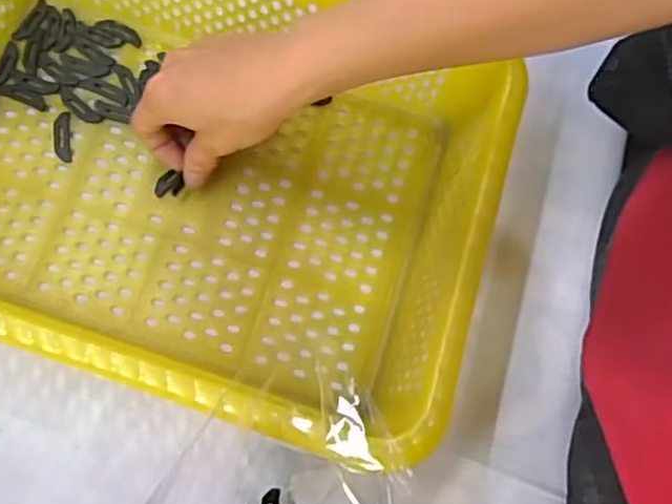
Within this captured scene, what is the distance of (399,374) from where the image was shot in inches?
16.20

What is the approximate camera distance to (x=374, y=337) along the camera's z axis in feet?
1.477

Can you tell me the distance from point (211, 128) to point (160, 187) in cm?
8.7

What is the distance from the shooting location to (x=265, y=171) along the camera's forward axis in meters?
0.470

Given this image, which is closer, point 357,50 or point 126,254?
point 357,50

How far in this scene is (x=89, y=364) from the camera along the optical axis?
0.347m

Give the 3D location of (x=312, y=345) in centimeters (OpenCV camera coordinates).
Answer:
(-1.5, 5.7, 44.5)

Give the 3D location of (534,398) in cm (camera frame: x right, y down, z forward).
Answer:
(11.9, 8.7, 44.8)

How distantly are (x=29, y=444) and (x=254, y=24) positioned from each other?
0.292 metres

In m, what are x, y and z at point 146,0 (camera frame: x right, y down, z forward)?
(-0.127, -0.169, 0.462)

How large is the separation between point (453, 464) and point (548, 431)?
0.204ft

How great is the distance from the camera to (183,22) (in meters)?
0.470

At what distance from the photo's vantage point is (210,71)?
37.4 cm

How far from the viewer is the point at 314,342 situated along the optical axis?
1.461ft

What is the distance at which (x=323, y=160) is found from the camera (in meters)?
0.477

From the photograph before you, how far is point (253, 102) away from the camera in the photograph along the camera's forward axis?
14.40 inches

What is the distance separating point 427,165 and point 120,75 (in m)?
0.218

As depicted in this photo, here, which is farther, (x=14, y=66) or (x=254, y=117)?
(x=14, y=66)

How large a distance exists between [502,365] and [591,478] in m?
0.077

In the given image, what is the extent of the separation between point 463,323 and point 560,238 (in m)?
0.150

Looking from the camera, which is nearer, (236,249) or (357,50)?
(357,50)

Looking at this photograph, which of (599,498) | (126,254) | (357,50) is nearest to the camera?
(357,50)

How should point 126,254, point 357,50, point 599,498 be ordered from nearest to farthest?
point 357,50, point 599,498, point 126,254
